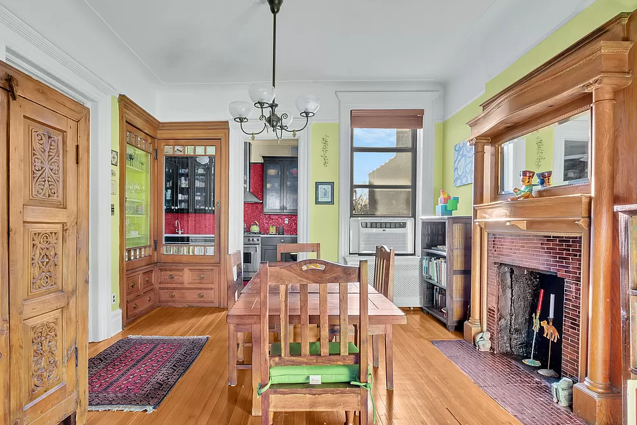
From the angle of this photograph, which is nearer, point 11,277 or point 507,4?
point 11,277

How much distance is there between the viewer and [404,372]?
274 centimetres

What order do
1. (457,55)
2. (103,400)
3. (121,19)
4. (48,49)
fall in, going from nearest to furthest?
(103,400), (48,49), (121,19), (457,55)

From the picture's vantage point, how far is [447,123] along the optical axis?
188 inches

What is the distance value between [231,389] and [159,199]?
118 inches

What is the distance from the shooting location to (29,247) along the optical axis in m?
1.53

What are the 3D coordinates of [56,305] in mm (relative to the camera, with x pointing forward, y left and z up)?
(1673, 1346, -476)

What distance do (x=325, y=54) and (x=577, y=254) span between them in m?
2.96

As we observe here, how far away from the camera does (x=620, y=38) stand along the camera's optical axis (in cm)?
214

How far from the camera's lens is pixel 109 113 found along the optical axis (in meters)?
3.42

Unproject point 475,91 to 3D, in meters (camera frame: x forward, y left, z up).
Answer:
(4.02, -1.69, 1.31)

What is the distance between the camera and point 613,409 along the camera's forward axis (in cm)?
209

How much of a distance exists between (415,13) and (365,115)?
1693 millimetres

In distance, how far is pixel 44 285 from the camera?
162 centimetres

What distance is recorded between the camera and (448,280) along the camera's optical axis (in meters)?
3.89

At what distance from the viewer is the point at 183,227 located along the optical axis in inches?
181

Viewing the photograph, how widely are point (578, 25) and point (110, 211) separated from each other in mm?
4146

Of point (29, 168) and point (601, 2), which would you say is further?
point (601, 2)

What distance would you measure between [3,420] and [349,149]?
418 centimetres

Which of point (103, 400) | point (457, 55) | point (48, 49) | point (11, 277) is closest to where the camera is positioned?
point (11, 277)

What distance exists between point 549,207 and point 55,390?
3131mm

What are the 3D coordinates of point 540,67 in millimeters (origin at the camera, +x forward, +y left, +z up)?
(2659, -1559, 1025)

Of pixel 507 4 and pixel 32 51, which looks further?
pixel 507 4
